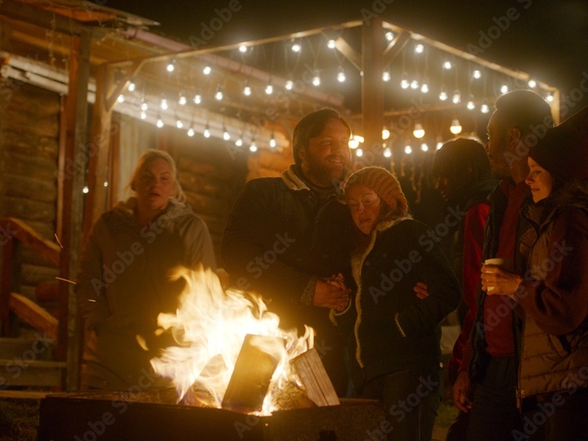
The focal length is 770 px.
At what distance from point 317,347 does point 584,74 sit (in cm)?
1036

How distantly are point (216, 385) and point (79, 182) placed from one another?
439 centimetres

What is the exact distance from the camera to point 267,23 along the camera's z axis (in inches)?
452

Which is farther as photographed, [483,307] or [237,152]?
[237,152]

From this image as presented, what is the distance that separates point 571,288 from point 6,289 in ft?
23.0

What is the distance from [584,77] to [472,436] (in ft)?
35.1

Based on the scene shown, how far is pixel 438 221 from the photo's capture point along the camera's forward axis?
1293 centimetres

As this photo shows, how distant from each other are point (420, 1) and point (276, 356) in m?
8.92

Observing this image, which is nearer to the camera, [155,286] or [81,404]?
[81,404]

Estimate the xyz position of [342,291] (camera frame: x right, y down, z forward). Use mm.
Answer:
(253, 371, 3997)

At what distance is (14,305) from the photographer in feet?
27.3

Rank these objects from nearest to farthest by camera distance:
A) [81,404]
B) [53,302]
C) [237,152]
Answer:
[81,404] < [53,302] < [237,152]

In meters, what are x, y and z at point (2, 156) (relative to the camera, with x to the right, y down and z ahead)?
(-3.62, -0.80, 9.71)

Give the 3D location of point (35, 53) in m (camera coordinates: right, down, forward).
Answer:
(-3.15, -2.03, 9.51)

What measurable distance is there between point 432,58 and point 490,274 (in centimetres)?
934

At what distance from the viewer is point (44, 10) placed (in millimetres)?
7518

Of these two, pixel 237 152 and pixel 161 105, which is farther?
pixel 237 152

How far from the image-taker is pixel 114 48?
933 cm

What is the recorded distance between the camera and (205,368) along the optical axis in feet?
12.8

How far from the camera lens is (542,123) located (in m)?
3.56

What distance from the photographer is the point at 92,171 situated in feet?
28.1

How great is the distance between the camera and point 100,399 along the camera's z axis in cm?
350

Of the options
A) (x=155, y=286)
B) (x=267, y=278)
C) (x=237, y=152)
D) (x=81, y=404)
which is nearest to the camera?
(x=81, y=404)
